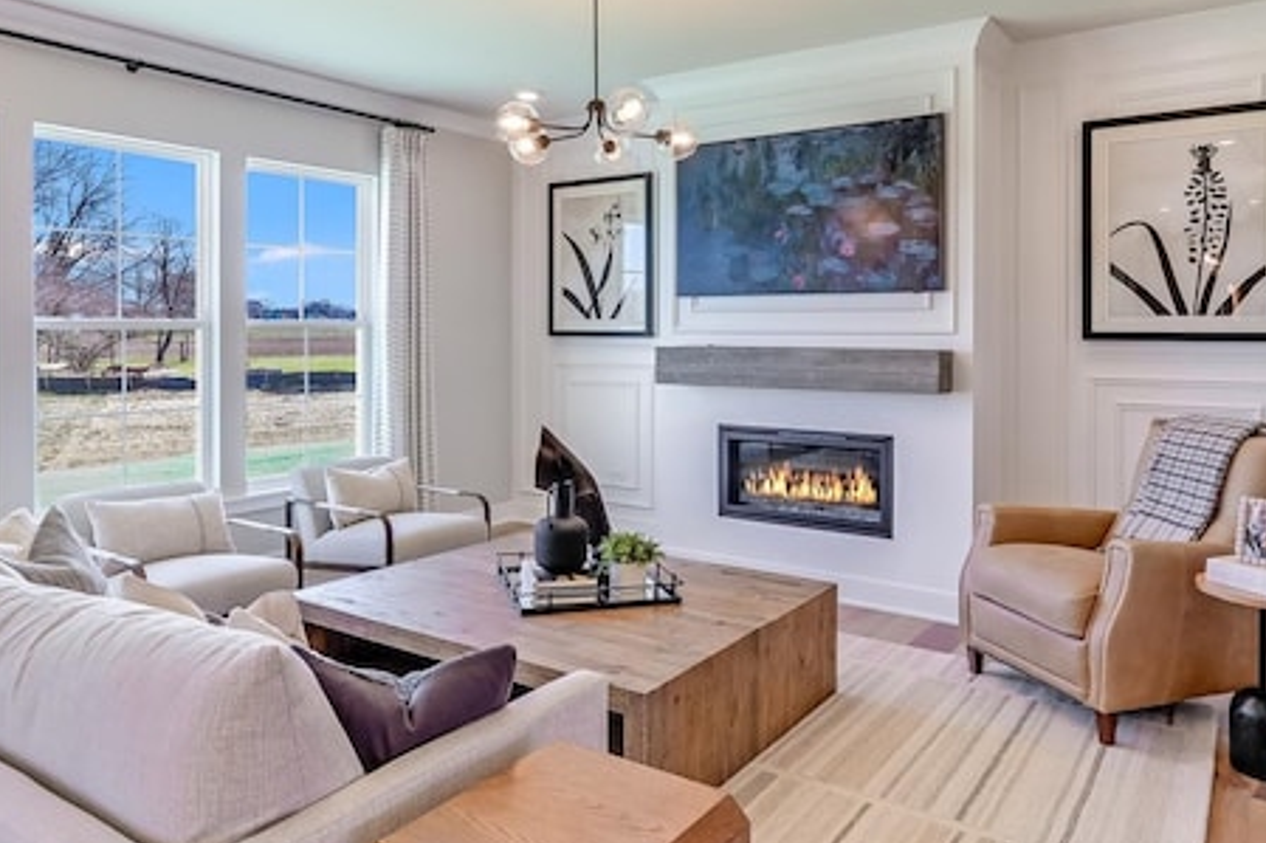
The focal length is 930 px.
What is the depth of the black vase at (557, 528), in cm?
320.3
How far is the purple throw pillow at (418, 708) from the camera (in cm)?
147.9
